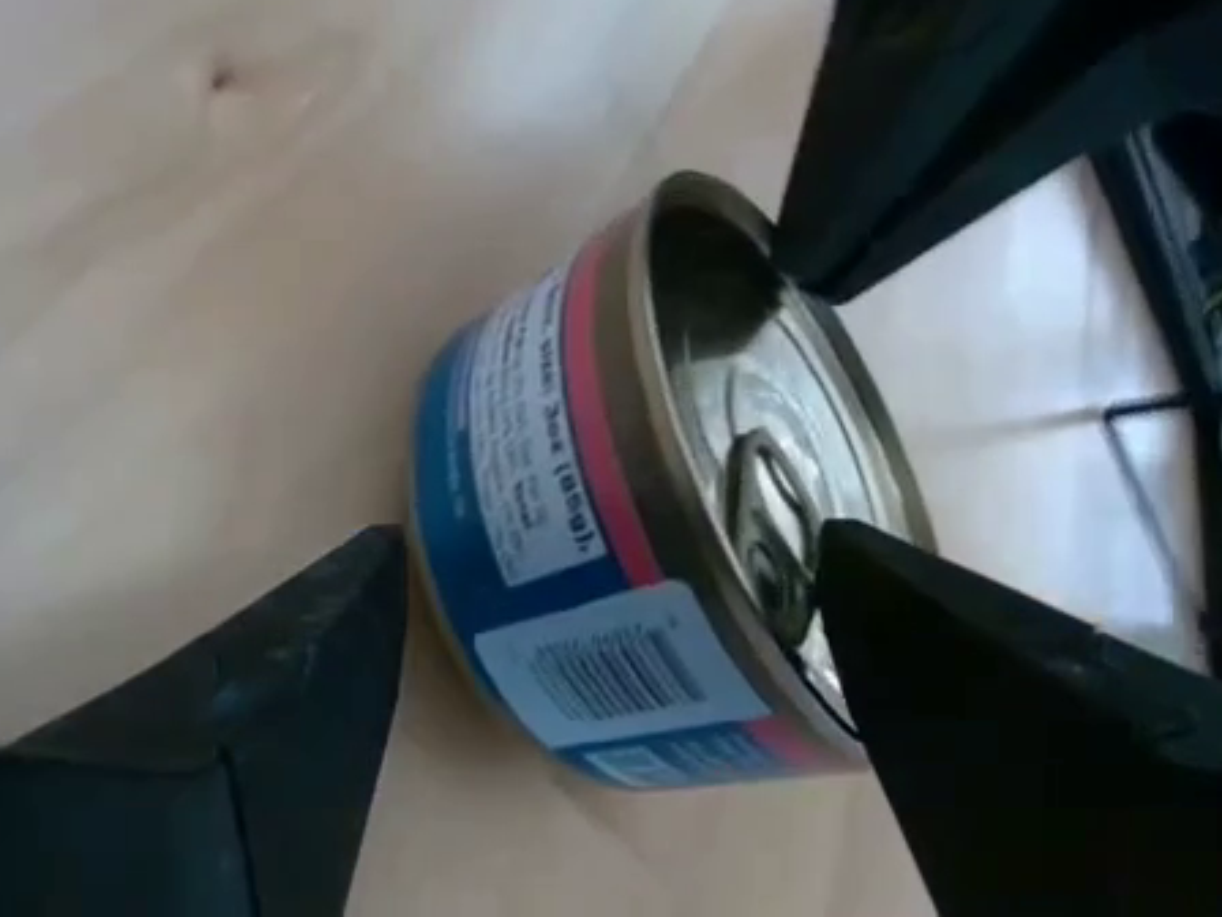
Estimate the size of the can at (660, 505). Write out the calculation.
True size ~ 7.4 cm
Endpoints: (511, 298), (849, 767)
Apparent size = sqrt((849 - 511)**2 + (767 - 298)**2) = 578 px
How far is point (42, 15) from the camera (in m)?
0.114
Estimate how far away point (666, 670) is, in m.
0.105
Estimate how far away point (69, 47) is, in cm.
11.6
